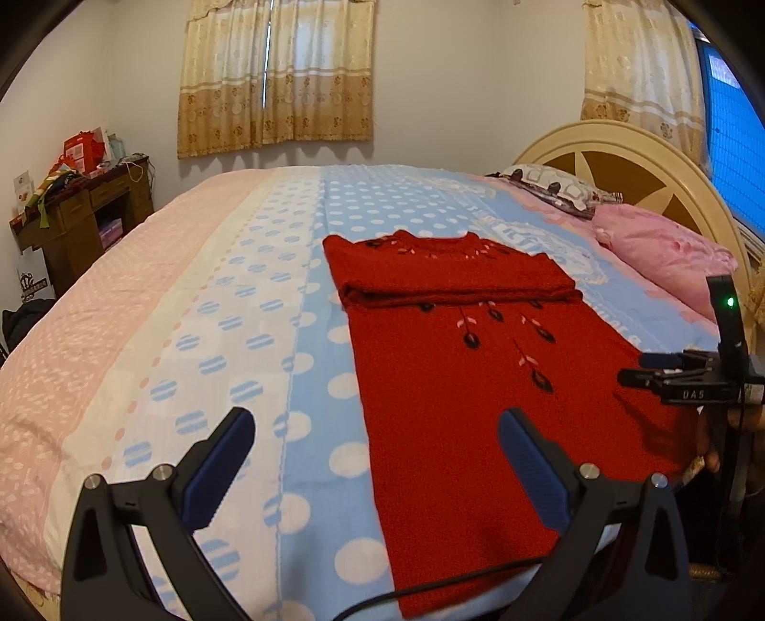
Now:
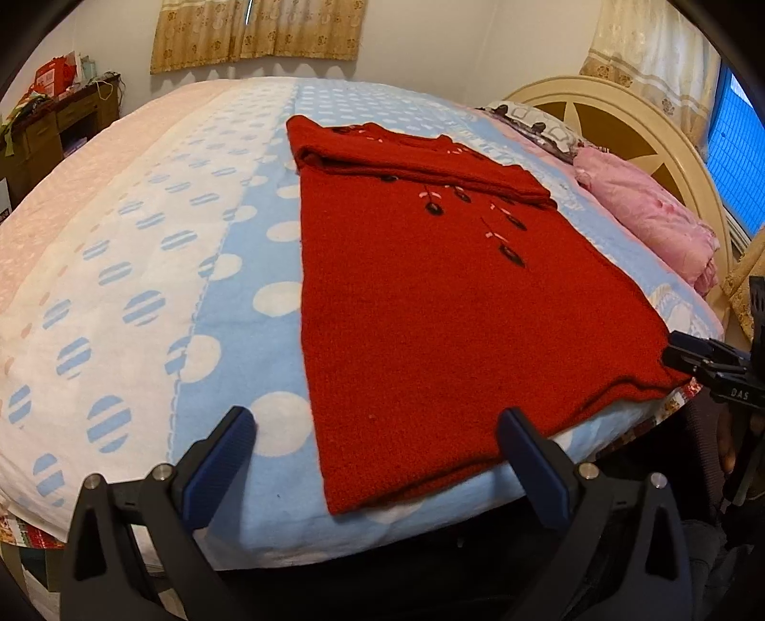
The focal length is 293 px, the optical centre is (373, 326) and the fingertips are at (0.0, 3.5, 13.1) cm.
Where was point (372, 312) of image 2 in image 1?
[427, 472]
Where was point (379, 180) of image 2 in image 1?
[418, 310]
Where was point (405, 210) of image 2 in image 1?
[446, 347]
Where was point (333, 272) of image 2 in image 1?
[391, 431]
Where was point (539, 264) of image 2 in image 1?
[567, 385]
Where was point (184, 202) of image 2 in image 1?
[241, 343]
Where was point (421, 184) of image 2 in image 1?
[457, 307]
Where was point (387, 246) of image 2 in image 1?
[434, 399]
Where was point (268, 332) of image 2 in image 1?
[346, 491]
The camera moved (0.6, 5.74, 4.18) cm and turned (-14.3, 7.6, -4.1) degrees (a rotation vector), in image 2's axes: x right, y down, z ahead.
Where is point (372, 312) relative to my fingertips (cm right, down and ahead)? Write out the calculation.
Same point in image 1: (427, 472)
Lens distortion: too large to triangulate
Depth by eye ≈ 15.0 cm
Right of the camera = (x - centre x) * depth / focal length = (372 - 373) * 15.0 / 293 = -0.1 cm
Down from the camera = (y - centre y) * depth / focal length = (312 - 326) * 15.0 / 293 = -0.7 cm
Offset = (right, down, depth) - fingertips = (-0.1, -0.7, 15.0) - (0.0, 3.5, 13.1) = (-0.1, -4.2, 1.9) cm
Would the fingertips close on that exact spot? no
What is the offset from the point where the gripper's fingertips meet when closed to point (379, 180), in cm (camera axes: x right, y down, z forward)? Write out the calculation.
Same point in image 1: (418, 310)
Lens distortion: too large to triangulate
Depth by eye ≈ 28.7 cm
Right of the camera ≈ 0.6 cm
Down from the camera ≈ -15.7 cm
Offset = (right, down, depth) - fingertips = (0.6, -15.7, 28.7) - (0.0, 3.5, 13.1) = (0.6, -19.2, 15.6) cm
Would the fingertips close on that exact spot? no
